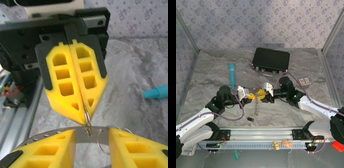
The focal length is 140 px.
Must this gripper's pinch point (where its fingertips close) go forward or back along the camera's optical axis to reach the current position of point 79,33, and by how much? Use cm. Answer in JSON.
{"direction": "forward", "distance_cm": 2.3}

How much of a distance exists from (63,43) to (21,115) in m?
0.294

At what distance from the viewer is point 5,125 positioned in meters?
0.328

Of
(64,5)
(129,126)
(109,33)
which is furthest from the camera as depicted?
(109,33)

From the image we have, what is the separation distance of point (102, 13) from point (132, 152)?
0.408 feet

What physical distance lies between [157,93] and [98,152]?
210 millimetres

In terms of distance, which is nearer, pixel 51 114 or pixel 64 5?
pixel 64 5

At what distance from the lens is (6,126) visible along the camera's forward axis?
1.069ft

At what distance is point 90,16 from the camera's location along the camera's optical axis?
0.437 feet

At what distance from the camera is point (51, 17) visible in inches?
4.93

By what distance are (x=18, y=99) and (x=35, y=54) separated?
277mm

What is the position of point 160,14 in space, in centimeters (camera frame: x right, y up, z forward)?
(34.5, 31.4, 59.1)

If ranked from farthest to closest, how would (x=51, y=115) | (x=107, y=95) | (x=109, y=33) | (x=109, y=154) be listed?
(x=109, y=33) > (x=107, y=95) > (x=51, y=115) > (x=109, y=154)

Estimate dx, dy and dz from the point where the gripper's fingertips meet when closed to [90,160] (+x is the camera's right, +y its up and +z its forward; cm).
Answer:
(0.7, -11.1, 16.8)

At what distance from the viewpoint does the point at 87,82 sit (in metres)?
0.111

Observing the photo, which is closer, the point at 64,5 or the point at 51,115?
the point at 64,5

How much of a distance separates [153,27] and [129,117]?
0.519m

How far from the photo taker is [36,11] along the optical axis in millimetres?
126

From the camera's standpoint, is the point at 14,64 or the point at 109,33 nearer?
the point at 14,64

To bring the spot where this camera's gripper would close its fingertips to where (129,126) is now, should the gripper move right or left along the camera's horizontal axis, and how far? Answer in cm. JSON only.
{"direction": "right", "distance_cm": 9.8}

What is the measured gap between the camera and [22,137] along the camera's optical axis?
305 mm

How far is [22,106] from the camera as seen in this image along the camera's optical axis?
36.2cm

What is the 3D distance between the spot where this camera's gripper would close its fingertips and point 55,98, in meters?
0.037

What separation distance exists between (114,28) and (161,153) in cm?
65.8

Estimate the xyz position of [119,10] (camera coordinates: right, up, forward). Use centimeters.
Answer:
(15.4, 31.9, 58.2)

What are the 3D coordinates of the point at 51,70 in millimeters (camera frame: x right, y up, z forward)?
(-24, 10, 104)

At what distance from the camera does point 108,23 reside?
0.142 meters
